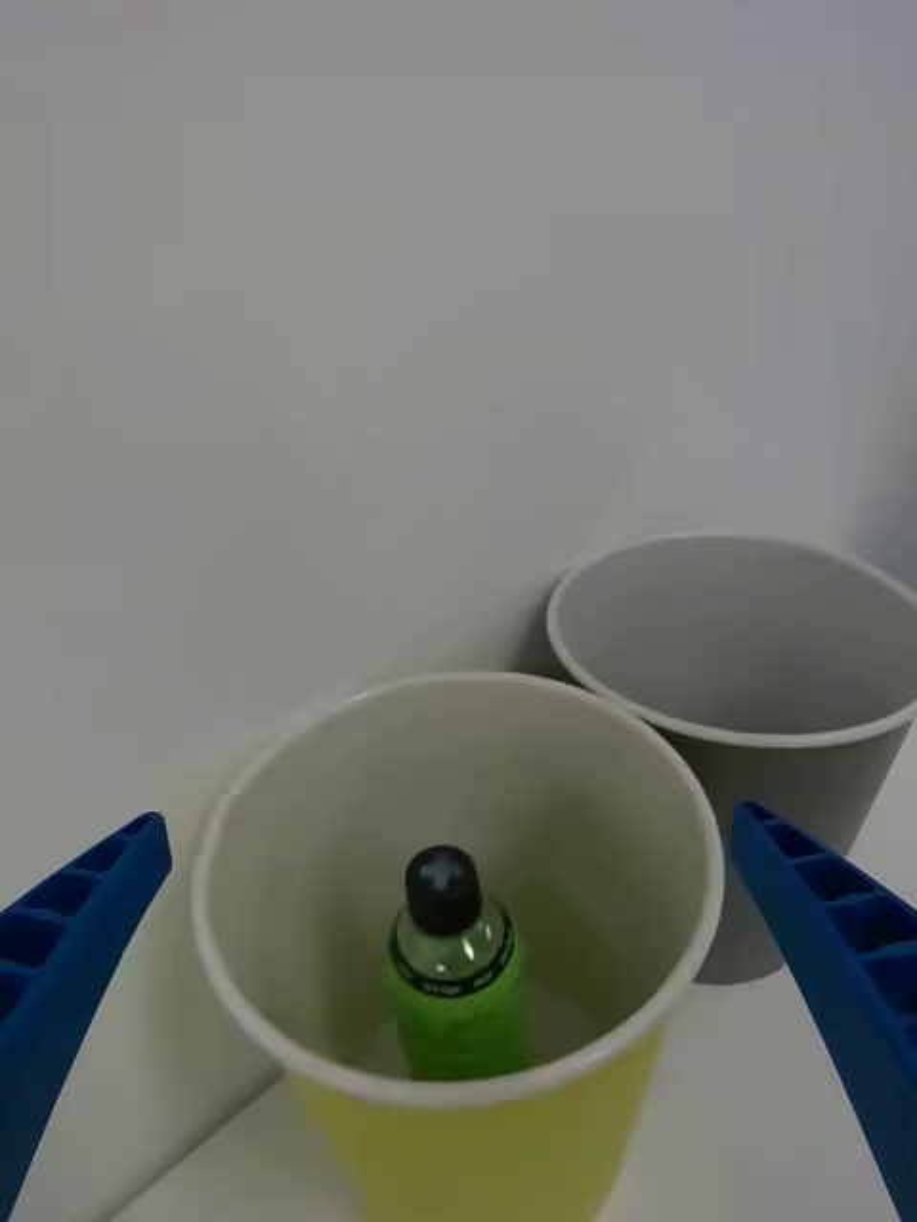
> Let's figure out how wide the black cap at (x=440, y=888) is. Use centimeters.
2.9 cm
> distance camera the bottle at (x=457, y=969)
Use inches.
11.8 in
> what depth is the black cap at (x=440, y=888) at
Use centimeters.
29.9 cm
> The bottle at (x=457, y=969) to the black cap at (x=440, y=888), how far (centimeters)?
3.4 cm
